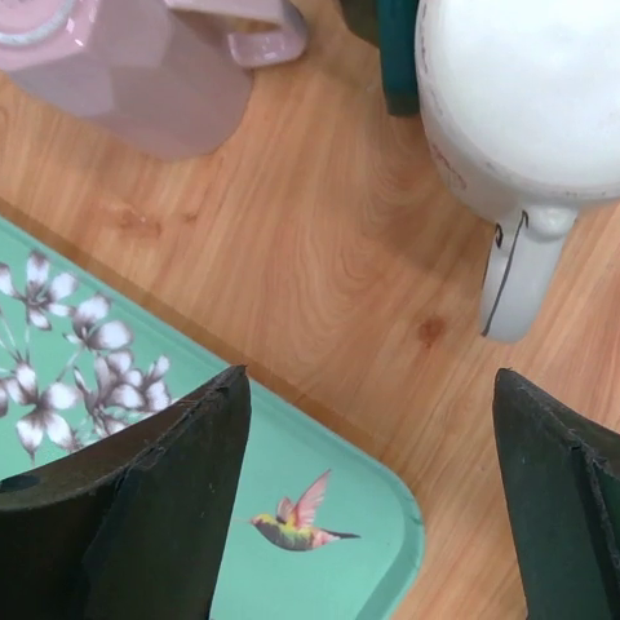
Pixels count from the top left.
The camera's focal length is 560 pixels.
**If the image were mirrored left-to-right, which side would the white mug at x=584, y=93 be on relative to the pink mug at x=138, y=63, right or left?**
Left

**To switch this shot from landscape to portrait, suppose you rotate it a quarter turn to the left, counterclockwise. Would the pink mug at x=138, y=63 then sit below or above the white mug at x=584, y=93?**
Below

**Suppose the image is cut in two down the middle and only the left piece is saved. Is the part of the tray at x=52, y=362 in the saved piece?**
Yes

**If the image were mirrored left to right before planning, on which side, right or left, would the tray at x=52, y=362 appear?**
Right

